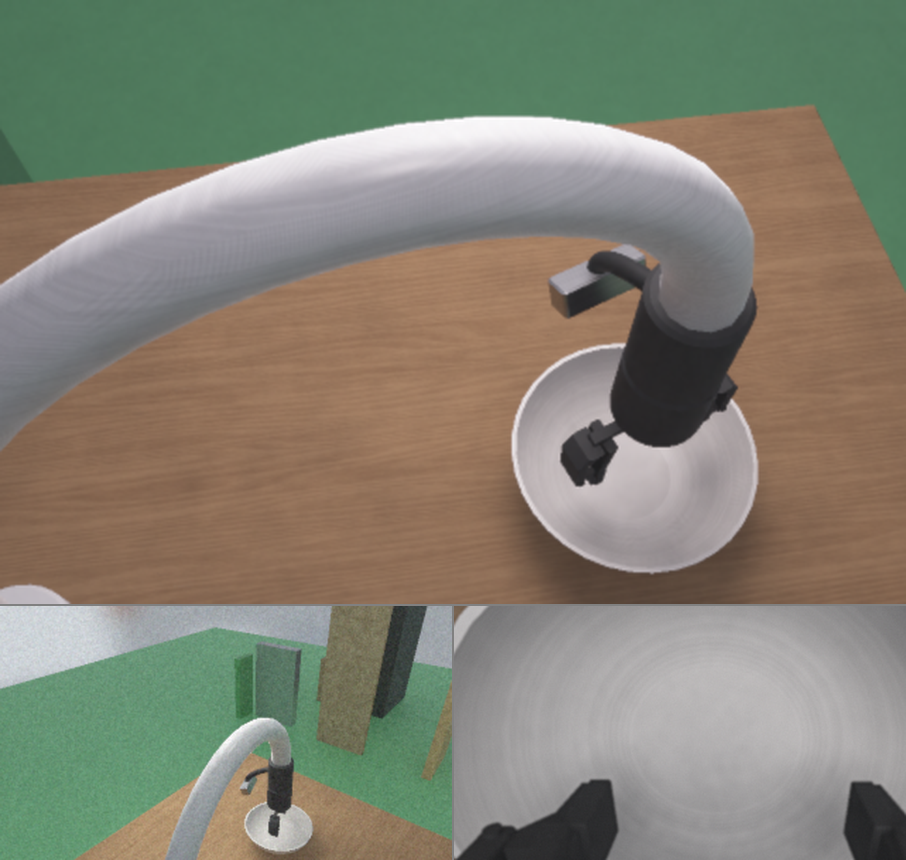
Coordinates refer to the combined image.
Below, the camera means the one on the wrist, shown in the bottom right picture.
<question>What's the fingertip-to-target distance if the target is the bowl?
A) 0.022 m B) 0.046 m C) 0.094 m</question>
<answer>B) 0.046 m</answer>
